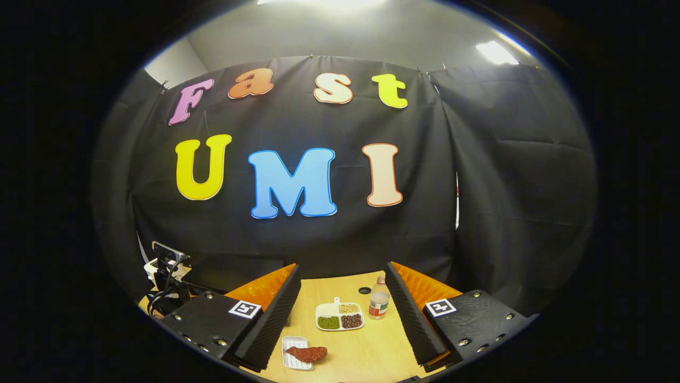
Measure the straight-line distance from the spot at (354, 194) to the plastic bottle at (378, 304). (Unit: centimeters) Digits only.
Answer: 45.3
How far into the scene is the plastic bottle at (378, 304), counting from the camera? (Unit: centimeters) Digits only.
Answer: 37.1
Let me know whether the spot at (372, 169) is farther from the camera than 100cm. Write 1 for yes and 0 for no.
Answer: 0
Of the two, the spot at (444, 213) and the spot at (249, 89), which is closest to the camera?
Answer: spot at (249, 89)
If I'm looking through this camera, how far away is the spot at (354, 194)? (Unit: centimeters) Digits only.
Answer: 66.2
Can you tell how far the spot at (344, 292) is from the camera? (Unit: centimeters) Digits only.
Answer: 56.1
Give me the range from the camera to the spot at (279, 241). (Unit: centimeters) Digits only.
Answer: 61.9
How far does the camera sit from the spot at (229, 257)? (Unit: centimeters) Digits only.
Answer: 57.4
